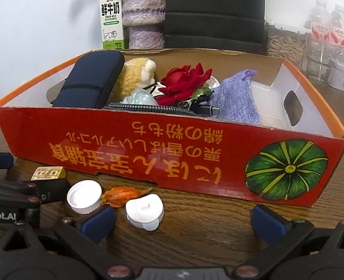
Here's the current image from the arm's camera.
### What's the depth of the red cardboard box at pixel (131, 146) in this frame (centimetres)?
16 centimetres from the camera.

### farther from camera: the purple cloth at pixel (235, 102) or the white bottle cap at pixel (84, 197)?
I think the purple cloth.

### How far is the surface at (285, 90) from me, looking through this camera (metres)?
0.26 metres.

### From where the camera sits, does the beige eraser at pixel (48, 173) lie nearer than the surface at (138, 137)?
no

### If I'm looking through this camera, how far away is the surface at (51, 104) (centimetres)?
Maybe 26 centimetres.

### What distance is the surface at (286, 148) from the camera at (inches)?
Estimated at 5 inches.

